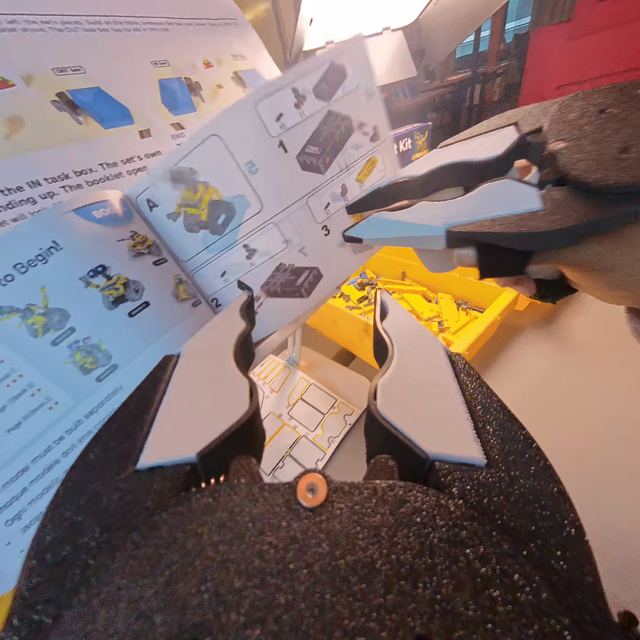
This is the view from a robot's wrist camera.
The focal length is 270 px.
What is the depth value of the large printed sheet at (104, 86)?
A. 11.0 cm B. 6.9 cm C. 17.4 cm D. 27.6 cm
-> C
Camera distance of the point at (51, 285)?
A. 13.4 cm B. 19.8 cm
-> A
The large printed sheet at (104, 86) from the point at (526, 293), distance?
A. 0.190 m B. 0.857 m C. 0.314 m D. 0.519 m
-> C
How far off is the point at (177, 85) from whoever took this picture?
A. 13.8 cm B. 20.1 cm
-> B
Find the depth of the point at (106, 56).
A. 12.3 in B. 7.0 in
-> B
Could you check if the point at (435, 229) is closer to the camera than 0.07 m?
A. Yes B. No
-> B
